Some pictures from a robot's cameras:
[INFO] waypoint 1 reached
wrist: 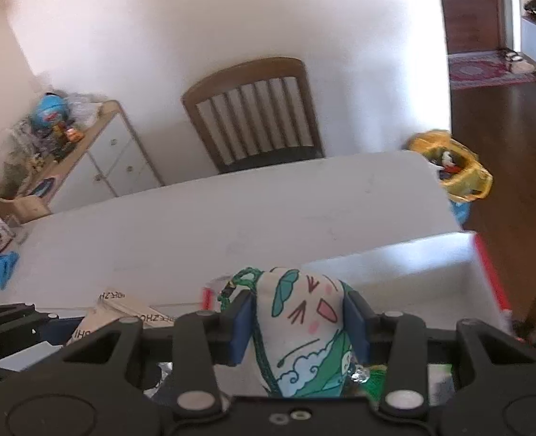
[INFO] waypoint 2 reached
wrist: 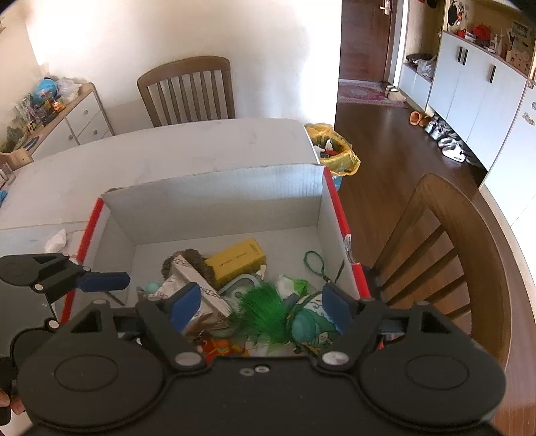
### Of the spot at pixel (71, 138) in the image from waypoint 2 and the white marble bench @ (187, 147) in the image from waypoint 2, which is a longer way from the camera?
Looks like the spot at pixel (71, 138) in the image from waypoint 2.

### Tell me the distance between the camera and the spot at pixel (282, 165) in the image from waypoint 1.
Close to 660 mm.

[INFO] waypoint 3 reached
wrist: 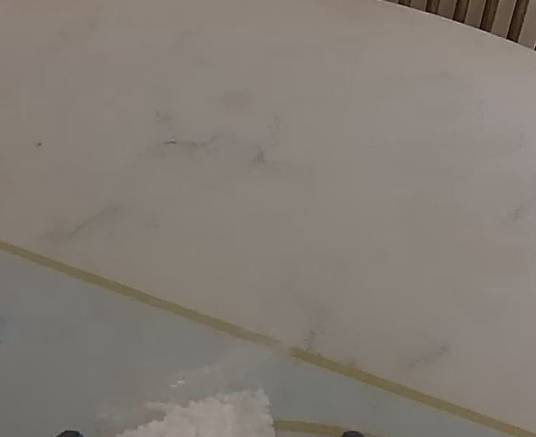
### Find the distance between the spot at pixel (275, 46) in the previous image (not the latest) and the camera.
It's about 915 mm away.

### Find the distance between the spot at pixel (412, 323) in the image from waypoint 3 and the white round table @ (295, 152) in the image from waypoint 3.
Just about 101 mm.

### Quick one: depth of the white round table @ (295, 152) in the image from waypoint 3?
Depth: 252 mm.

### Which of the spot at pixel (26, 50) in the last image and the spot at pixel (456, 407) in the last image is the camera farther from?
The spot at pixel (26, 50) in the last image, by depth.

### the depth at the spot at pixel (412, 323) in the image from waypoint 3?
About 190 mm.

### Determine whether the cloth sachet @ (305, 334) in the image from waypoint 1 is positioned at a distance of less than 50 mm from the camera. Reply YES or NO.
NO

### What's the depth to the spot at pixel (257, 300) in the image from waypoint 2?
Its depth is about 229 mm.

